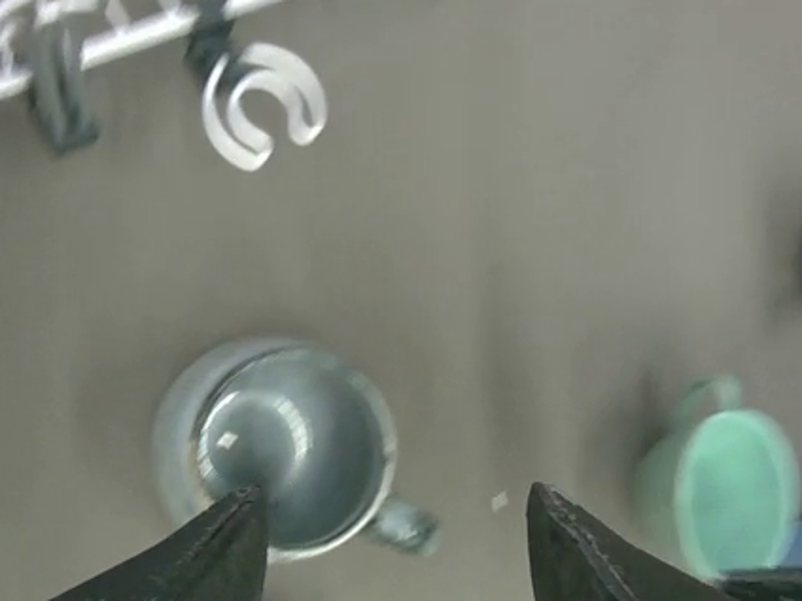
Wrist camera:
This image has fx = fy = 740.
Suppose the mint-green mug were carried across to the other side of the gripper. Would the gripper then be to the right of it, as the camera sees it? Yes
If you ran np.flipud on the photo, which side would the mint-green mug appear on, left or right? Right
